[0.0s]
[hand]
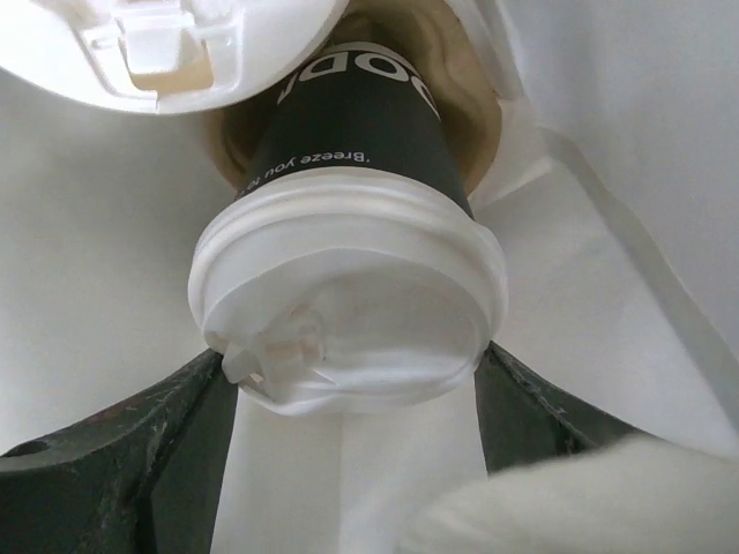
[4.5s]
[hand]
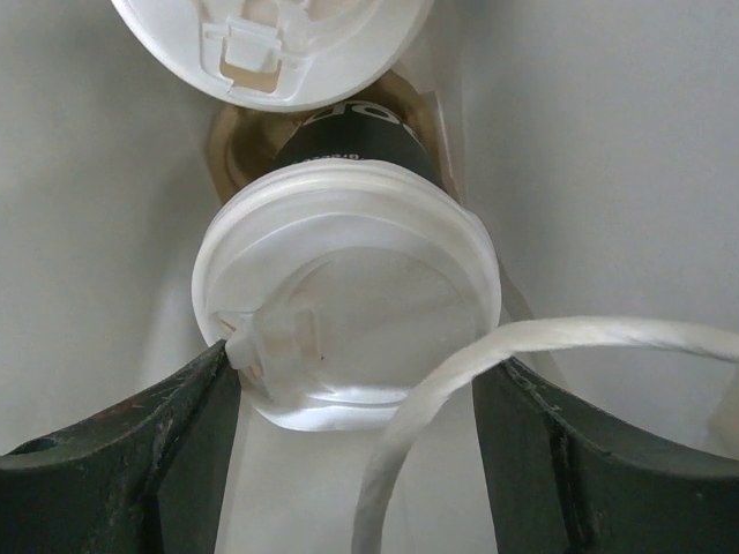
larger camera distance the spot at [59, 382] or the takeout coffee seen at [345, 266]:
the spot at [59, 382]
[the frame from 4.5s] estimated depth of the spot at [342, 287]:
119 mm
